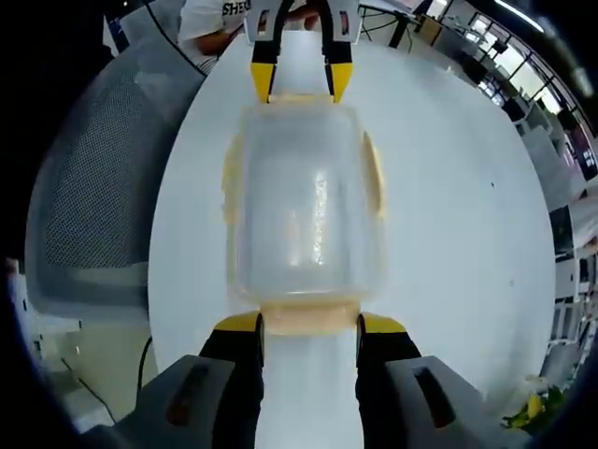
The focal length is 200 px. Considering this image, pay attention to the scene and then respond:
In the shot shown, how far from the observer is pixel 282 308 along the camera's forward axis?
0.12 metres

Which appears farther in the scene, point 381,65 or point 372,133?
point 381,65

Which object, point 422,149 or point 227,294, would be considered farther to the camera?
point 422,149

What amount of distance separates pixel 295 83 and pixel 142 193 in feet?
0.98

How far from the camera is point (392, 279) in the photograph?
209 mm

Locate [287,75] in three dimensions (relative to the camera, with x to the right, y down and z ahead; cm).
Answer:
(-3.4, -27.7, 28.1)

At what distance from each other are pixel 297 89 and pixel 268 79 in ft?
0.54

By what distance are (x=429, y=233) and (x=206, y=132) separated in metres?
0.34

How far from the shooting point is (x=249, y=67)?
11.16 inches

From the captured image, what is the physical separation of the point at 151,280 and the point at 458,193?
46.2cm

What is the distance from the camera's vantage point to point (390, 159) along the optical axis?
0.25m

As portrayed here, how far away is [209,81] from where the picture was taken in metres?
0.27

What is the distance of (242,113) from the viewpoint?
0.25 metres

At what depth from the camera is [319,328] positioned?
0.12 metres

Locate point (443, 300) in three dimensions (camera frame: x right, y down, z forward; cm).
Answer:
(18.6, 9.9, 20.8)

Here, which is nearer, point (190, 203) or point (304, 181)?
point (304, 181)

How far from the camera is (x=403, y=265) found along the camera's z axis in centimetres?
21.4
